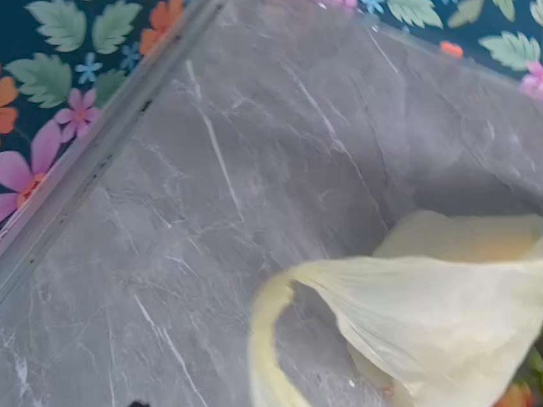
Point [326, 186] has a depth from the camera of 46 cm.
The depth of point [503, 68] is 54 cm.
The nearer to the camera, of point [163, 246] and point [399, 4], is point [163, 246].
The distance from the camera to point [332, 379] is 38 cm.
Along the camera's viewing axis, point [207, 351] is 39 cm out.
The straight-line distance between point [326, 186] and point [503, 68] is 32 cm.
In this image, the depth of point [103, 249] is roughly 43 cm.
